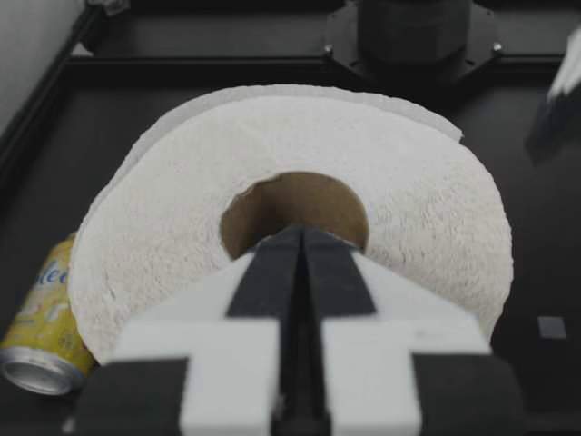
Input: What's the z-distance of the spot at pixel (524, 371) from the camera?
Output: 37.0 cm
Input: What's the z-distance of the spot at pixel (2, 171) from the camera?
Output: 52.6 cm
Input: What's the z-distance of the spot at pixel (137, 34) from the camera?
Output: 68.1 cm
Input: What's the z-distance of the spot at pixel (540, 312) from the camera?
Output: 39.5 cm
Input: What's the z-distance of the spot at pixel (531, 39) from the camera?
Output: 60.4 cm
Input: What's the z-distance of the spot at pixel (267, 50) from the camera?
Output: 63.7 cm
